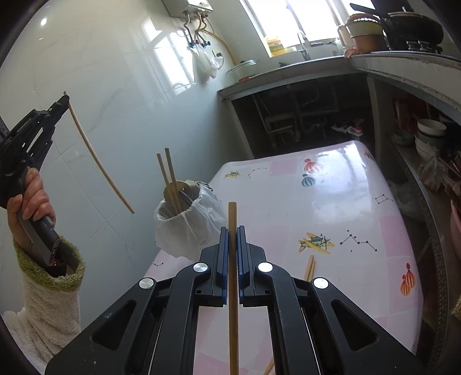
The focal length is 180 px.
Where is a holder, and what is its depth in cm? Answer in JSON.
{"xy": [187, 228], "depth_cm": 25.7}
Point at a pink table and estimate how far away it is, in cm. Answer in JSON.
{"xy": [345, 207], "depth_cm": 33.5}
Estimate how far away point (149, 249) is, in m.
0.675
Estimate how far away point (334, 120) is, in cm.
120.4
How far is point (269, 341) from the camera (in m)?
0.192
